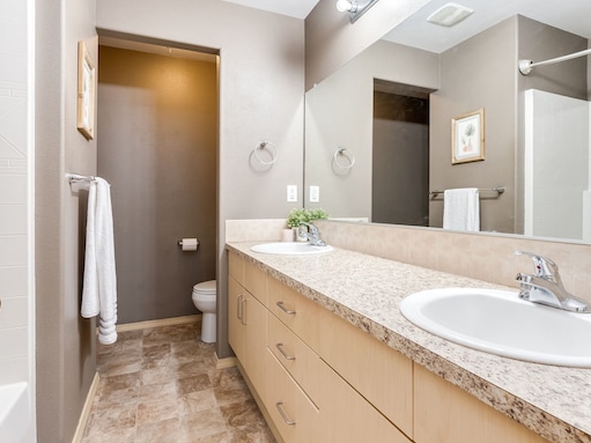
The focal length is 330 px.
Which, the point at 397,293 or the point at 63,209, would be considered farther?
the point at 63,209

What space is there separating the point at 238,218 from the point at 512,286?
62.4 inches

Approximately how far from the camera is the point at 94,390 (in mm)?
1856

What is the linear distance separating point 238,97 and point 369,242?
1266mm

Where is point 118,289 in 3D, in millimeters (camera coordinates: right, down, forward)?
(-1443, 554, 2756)

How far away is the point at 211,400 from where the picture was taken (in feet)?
5.87

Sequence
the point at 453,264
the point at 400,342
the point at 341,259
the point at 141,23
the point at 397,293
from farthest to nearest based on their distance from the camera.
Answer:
the point at 141,23
the point at 341,259
the point at 453,264
the point at 397,293
the point at 400,342

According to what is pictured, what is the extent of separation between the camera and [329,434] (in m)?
0.90

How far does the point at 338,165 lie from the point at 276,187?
47cm

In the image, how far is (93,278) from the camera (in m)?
1.54

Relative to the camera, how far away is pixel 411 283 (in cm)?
102

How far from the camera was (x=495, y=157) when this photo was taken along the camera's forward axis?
41.5 inches

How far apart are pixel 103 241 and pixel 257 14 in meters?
1.72

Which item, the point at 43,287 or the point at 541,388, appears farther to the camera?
the point at 43,287

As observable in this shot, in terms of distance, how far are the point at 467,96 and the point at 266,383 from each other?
1377mm

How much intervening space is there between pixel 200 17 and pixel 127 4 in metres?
0.41

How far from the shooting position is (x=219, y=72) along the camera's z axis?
6.96 feet

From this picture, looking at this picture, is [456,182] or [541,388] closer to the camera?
[541,388]

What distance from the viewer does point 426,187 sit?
135cm

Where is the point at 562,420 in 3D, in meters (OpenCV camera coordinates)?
(0.30, 0.22, 0.37)

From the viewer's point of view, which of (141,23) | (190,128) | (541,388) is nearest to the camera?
(541,388)

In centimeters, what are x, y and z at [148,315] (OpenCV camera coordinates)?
(-124, 79, 285)

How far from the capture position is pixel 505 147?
1018mm
